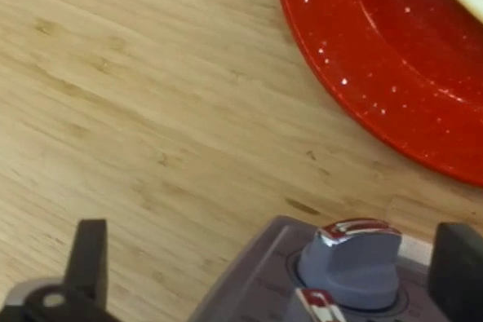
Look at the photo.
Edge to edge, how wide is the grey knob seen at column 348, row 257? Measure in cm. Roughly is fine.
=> about 3 cm
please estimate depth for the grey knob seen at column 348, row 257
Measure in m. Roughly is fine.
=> about 0.20 m
